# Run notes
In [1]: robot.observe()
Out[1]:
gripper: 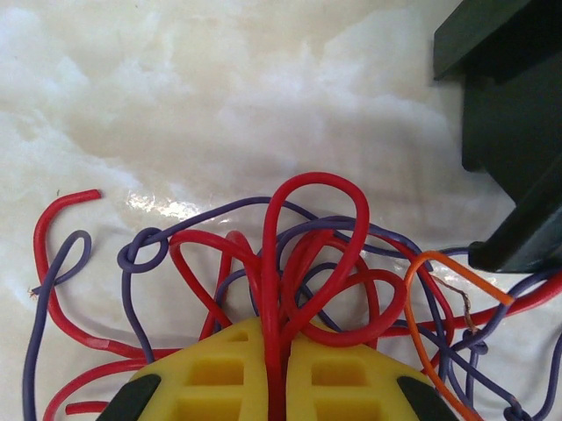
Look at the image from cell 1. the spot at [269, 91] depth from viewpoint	10.1 cm
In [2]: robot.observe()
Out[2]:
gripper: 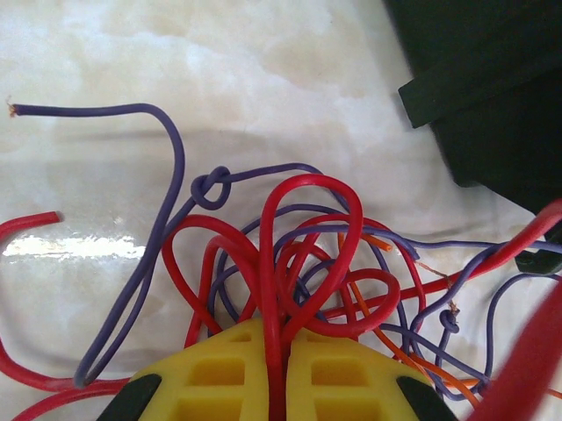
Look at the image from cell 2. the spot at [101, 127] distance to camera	9.4 cm
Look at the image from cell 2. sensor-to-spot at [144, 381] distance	6.2 cm
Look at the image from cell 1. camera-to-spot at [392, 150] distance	10.1 cm
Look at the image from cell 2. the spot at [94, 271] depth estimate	9.2 cm
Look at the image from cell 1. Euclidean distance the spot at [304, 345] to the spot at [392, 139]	6.3 cm
